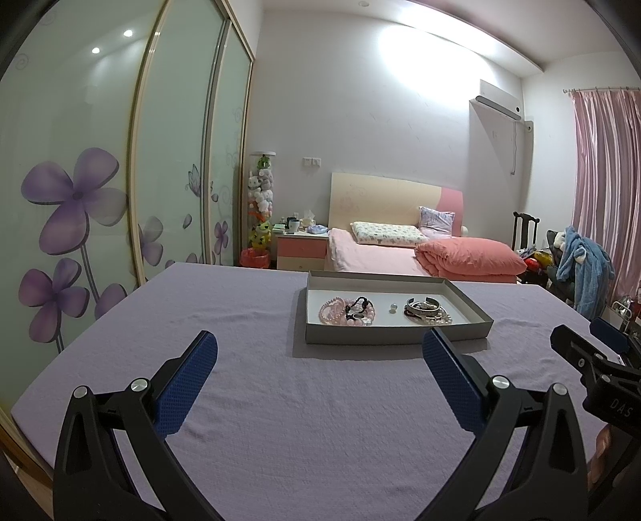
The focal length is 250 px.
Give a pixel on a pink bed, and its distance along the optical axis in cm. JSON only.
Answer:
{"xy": [374, 255], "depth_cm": 173.9}

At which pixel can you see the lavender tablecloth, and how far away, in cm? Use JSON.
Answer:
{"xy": [321, 401], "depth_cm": 23.9}

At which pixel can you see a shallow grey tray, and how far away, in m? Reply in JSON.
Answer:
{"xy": [397, 335], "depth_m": 0.334}

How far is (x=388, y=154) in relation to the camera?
2238 mm

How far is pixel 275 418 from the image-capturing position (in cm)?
21.1

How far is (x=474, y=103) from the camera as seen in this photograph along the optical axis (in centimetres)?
202.7

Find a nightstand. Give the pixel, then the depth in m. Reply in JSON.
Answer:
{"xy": [301, 251], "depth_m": 2.150}

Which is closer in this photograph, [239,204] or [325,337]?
[325,337]

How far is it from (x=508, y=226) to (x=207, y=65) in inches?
139.26

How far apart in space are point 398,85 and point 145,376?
2.837 metres

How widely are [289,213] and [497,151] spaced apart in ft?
8.524

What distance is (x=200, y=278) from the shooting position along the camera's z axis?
0.509 meters

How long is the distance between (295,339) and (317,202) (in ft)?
6.989

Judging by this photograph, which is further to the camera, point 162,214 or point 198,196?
point 198,196

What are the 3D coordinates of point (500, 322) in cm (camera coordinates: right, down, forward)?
(37.6, 12.8, 40.2)

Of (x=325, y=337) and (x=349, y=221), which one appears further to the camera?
(x=349, y=221)

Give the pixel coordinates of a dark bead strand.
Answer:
[347, 311]

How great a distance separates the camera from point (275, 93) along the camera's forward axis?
2008 millimetres

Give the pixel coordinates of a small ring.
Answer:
(393, 307)

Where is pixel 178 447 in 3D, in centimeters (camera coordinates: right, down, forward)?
(-13.2, 17.4, 15.1)

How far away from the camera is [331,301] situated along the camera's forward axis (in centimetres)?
44.6

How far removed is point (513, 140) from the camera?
2151mm

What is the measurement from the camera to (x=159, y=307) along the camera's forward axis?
373 mm
